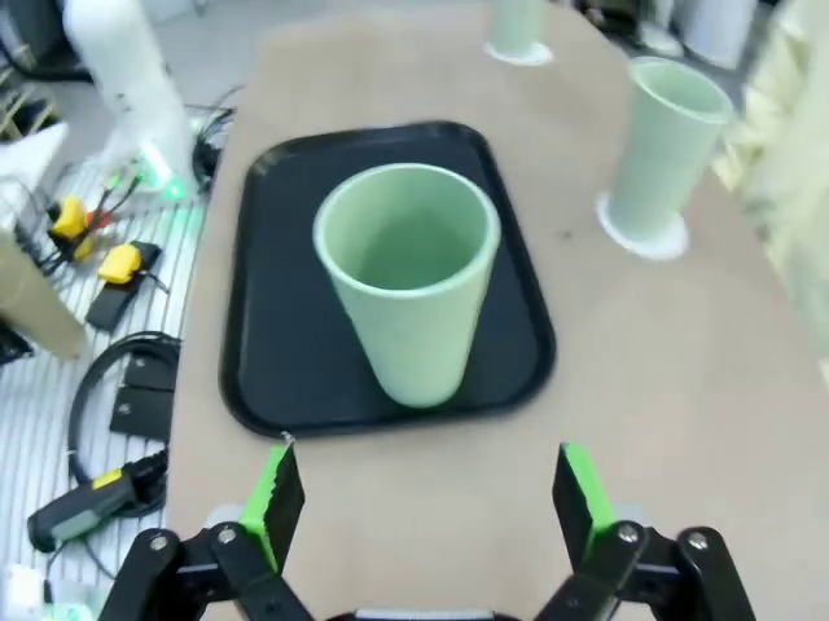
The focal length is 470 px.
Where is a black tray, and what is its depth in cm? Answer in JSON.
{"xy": [294, 374], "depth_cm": 35.4}
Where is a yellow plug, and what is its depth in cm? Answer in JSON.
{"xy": [122, 261], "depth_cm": 57.8}
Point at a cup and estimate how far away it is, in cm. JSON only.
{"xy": [663, 110], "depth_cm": 28.4}
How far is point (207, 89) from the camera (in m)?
2.132
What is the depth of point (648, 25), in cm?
232.1
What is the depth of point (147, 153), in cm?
62.1
